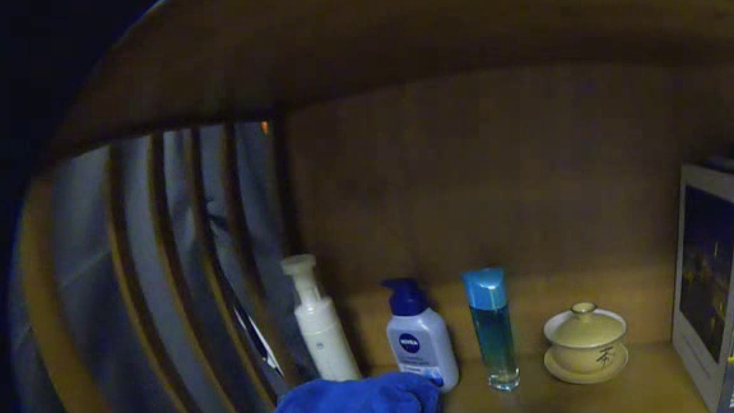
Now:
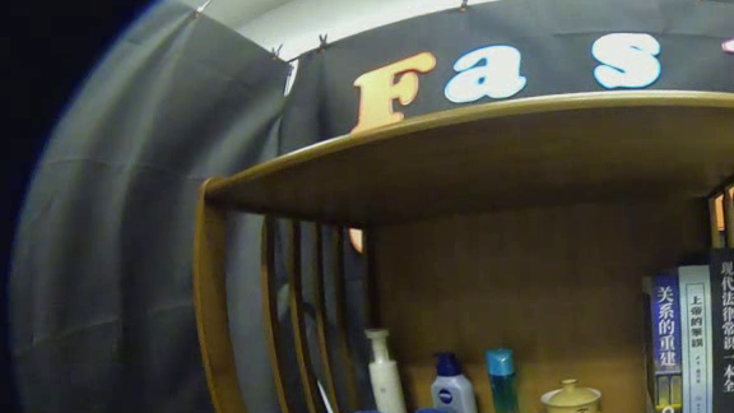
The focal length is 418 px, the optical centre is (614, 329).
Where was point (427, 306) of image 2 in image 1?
[366, 209]
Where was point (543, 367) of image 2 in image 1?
[539, 283]
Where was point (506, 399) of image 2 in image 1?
[498, 340]
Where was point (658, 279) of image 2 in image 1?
out of view
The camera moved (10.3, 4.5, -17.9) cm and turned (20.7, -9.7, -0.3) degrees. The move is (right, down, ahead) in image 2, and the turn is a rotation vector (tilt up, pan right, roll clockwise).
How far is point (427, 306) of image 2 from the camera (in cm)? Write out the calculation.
Match in image 1: (366, 209)
Lens distortion: too large to triangulate
Estimated depth ≈ 61.9 cm
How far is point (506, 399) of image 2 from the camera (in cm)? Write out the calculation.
Match in image 1: (498, 340)
Lens distortion: too large to triangulate
Estimated depth ≈ 56.4 cm
